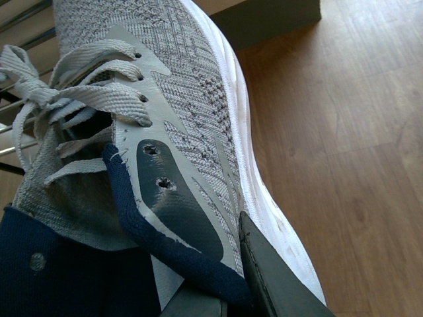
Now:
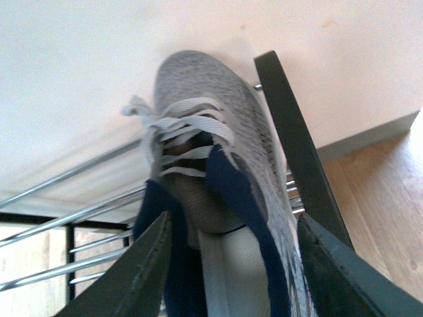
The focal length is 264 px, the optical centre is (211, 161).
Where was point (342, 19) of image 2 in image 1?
out of view
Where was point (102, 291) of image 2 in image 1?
on the gripper
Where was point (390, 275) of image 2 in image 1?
[287, 188]
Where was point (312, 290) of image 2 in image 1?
on the gripper
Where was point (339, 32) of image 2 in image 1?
out of view
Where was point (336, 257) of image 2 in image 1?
on the gripper
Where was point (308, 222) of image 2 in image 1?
on the gripper
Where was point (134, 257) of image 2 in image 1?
on the gripper
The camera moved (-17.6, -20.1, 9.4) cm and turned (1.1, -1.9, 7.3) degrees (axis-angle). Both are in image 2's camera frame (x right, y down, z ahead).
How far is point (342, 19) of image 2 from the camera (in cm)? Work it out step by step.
In image 1: out of view, so can't triangulate
Estimated depth ≈ 28.8 cm
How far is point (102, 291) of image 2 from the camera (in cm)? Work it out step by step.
In image 1: it moves with the camera, so can't triangulate
Estimated depth ≈ 6.1 cm
